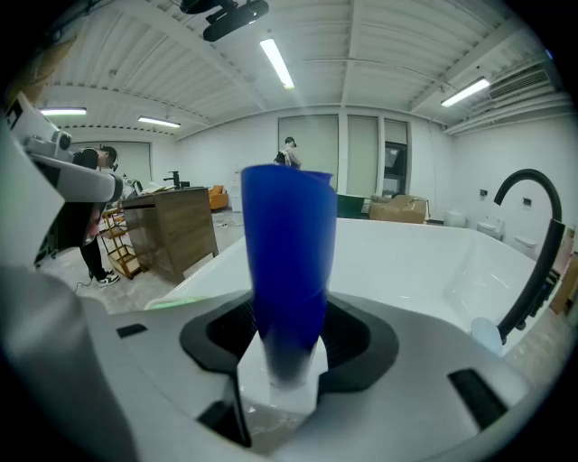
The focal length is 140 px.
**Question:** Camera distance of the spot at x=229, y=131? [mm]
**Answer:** Around 3339 millimetres.

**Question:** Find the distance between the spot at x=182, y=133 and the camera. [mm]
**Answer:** Looks like 3465 millimetres.

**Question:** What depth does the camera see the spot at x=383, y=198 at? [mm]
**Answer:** It's roughly 2447 millimetres from the lens.

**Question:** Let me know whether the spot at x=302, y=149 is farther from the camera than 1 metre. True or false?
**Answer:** True.

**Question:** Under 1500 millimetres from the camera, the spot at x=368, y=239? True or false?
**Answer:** True.

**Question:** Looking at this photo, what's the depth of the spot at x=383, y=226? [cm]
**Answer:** I'd estimate 65.8 centimetres.

